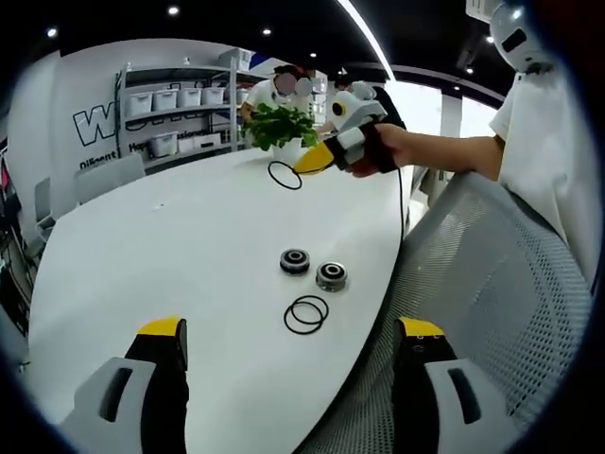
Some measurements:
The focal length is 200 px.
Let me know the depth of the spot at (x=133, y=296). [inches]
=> 8.2 in.
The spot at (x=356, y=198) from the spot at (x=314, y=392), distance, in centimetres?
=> 50.0 cm.
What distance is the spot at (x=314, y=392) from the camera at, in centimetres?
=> 13.8 cm.
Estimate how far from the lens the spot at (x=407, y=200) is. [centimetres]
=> 55.6 cm.
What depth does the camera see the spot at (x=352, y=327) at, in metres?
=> 0.203 m.
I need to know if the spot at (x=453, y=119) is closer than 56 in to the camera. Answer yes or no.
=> No.
